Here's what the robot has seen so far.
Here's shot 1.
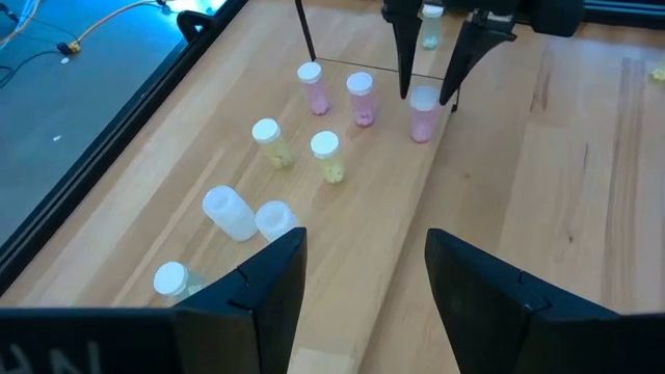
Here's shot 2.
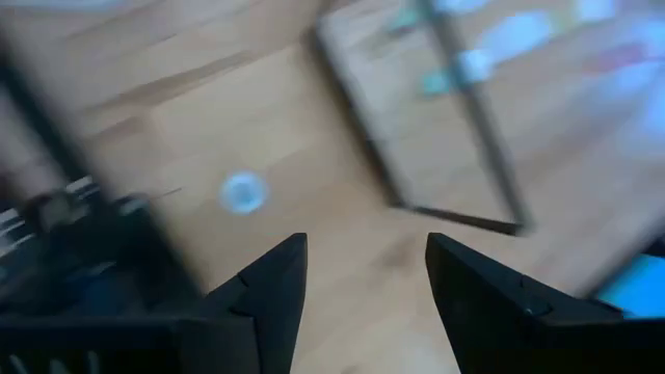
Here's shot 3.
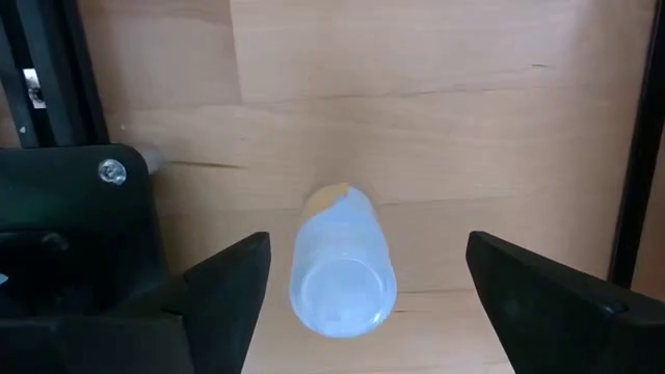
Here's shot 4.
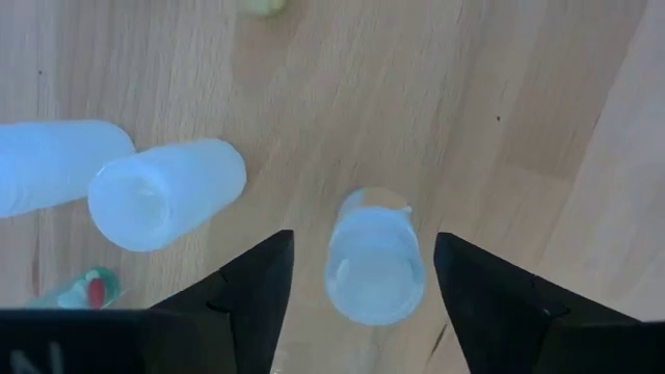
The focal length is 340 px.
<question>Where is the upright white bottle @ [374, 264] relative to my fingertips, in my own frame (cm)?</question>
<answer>Right: 0.2 cm, down: 0.1 cm, back: 0.7 cm</answer>
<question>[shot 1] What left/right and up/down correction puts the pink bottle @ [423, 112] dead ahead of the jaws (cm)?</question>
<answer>Right: 7.4 cm, up: 1.5 cm</answer>
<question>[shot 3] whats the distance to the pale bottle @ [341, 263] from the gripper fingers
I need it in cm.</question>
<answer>1.9 cm</answer>
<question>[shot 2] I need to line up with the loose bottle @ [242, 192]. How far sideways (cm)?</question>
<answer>Left: 10.1 cm</answer>
